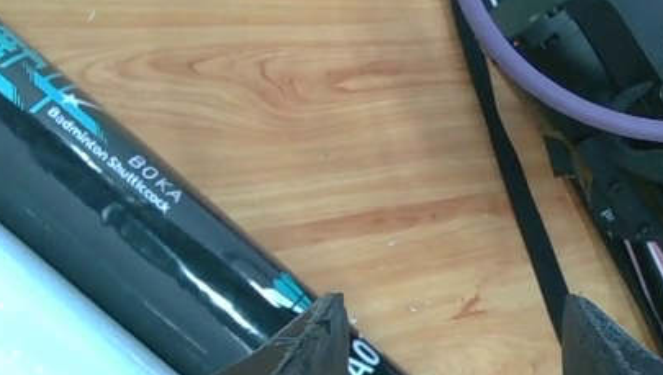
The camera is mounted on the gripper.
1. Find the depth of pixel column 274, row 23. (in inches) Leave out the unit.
17.8
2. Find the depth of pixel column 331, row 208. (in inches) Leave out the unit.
16.2
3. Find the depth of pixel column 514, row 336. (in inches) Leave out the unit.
16.2
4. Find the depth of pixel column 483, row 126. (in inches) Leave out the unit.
18.4
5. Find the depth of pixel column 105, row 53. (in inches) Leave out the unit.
16.2
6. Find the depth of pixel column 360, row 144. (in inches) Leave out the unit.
17.1
